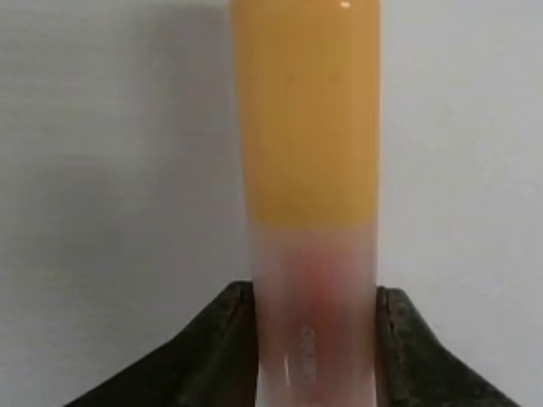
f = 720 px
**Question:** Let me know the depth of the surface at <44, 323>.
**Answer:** Approximately 191 mm

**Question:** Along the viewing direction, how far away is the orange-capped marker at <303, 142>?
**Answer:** Approximately 119 mm

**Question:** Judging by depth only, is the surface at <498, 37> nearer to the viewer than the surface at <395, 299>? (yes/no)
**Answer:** No

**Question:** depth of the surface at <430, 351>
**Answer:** Approximately 102 mm

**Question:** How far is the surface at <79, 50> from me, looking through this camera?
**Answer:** Approximately 165 mm

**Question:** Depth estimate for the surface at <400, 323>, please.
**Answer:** Approximately 116 mm

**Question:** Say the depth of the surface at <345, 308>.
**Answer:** Approximately 132 mm

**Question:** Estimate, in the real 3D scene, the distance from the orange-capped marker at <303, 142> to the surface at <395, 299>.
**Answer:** Approximately 35 mm

